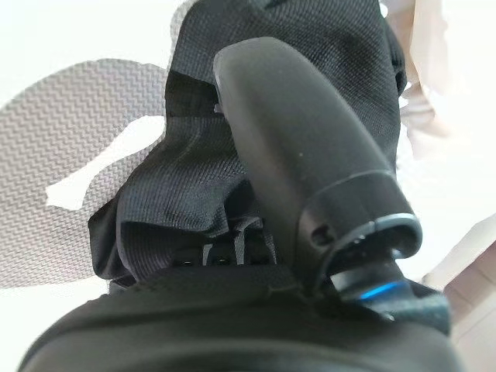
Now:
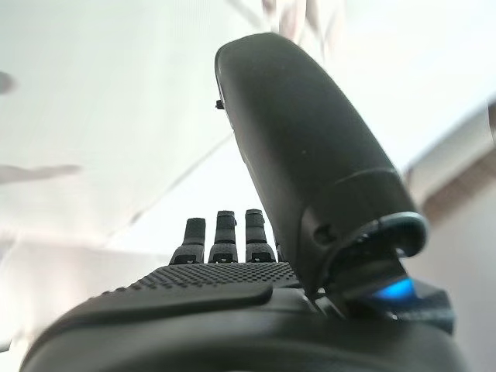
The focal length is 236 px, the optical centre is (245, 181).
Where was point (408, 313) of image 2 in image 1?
on the gripper
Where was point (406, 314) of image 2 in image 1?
on the gripper
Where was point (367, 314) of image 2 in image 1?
on the gripper
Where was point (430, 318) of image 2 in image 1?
on the gripper
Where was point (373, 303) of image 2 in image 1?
on the gripper
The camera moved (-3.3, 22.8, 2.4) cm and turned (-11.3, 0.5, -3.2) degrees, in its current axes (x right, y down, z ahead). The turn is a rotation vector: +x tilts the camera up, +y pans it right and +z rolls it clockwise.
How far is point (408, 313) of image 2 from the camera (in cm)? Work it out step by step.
Same point in image 1: it moves with the camera, so can't triangulate
Depth ≈ 4.8 cm
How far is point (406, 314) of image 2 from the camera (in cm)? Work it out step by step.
Same point in image 1: it moves with the camera, so can't triangulate
Depth ≈ 4.8 cm
